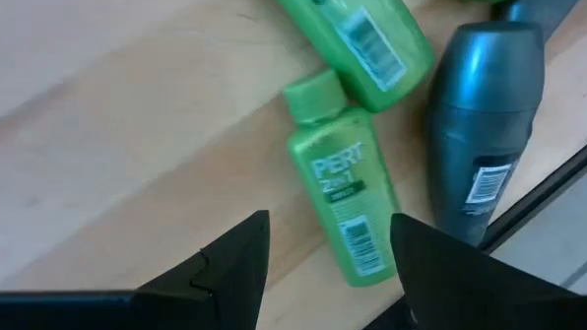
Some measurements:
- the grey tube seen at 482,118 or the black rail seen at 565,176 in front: The grey tube.
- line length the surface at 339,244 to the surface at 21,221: 124 mm.
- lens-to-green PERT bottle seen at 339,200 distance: 132 mm.
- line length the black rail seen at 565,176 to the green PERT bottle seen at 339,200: 186 mm.
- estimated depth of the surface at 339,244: 139 mm.
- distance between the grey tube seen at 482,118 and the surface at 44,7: 166 mm.
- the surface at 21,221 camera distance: 121 mm.
